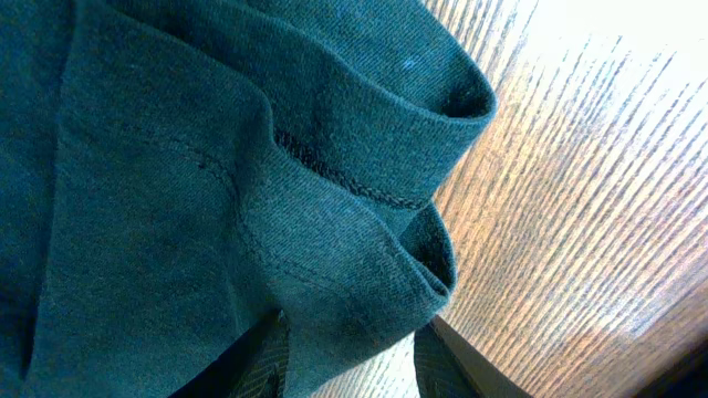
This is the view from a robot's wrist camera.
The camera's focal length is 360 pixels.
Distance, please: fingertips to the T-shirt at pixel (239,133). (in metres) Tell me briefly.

0.057 m, roughly.

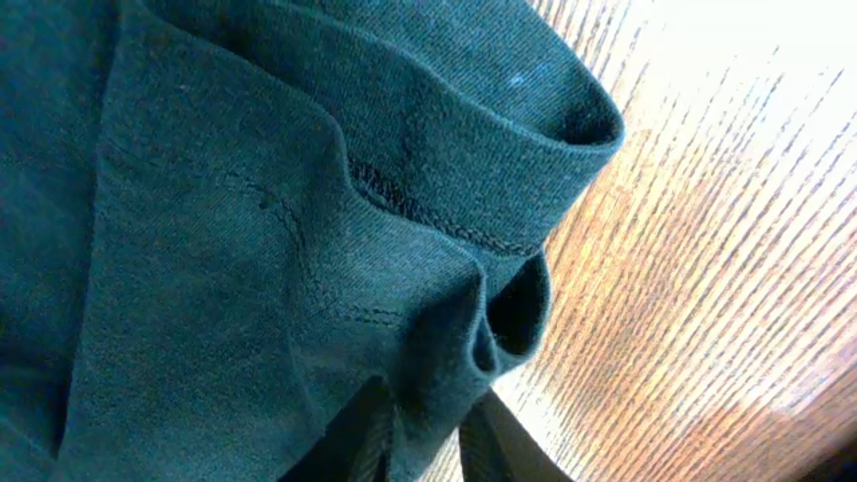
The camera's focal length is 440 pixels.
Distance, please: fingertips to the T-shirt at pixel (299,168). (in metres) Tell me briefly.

0.055 m, roughly.

